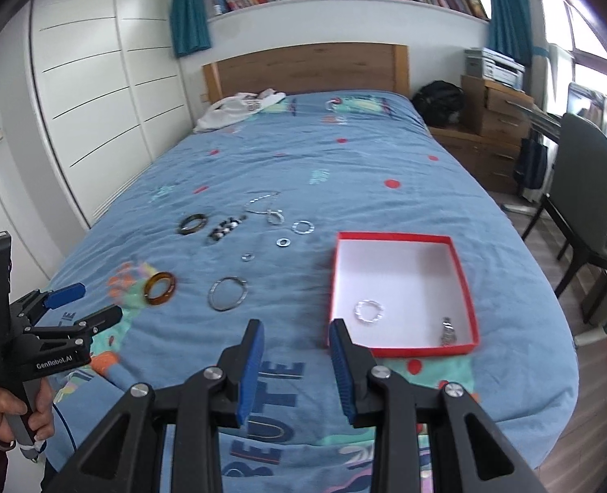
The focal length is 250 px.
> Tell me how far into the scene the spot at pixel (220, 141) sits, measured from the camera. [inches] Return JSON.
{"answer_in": 43.6}
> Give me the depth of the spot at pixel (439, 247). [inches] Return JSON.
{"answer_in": 15.8}
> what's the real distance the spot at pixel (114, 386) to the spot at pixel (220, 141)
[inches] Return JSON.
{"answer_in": 44.4}
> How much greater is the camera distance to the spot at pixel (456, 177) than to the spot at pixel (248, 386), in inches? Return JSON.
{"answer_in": 23.1}
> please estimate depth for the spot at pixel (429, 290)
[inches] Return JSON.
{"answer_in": 14.2}
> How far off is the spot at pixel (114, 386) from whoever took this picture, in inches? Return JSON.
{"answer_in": 10.4}
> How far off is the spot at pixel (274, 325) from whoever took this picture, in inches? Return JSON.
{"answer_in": 13.7}
